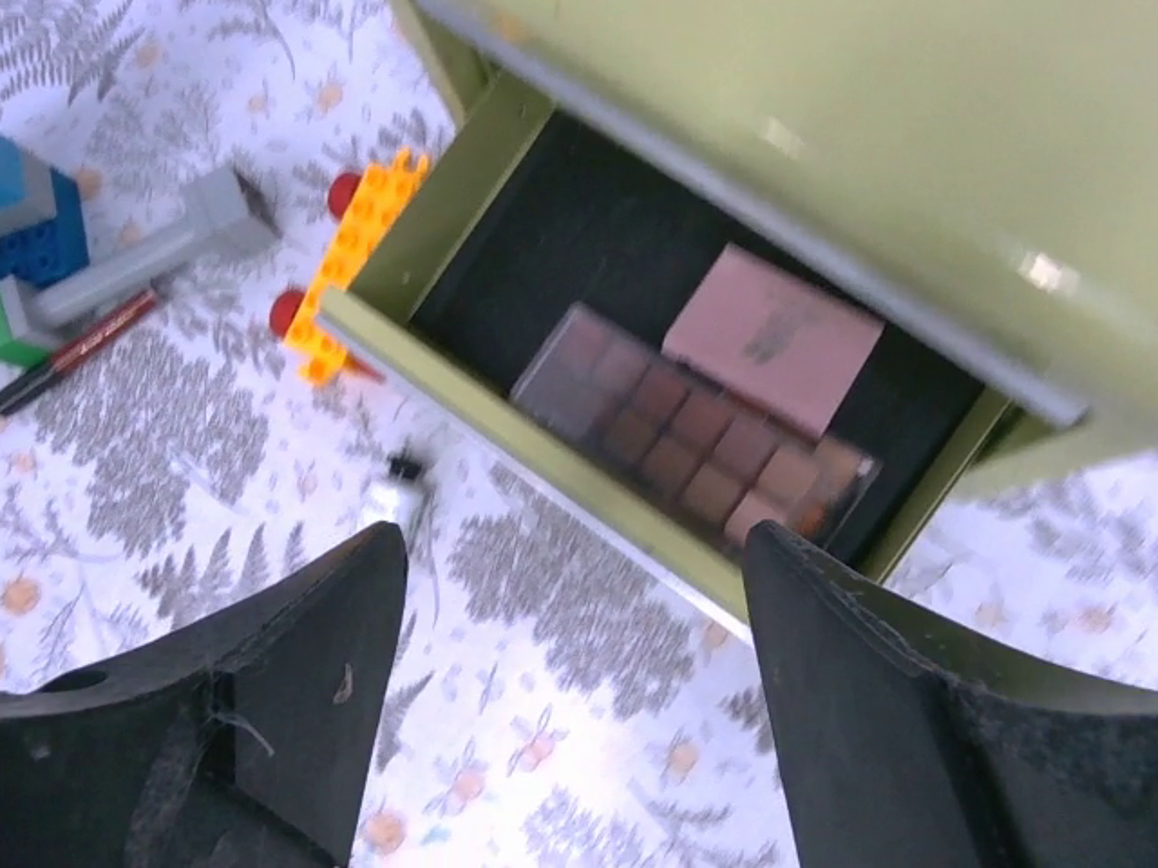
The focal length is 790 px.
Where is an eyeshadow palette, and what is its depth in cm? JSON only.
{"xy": [721, 465], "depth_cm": 31.2}
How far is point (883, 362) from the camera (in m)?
0.33
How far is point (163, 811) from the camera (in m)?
0.06
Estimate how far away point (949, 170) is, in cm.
17.2
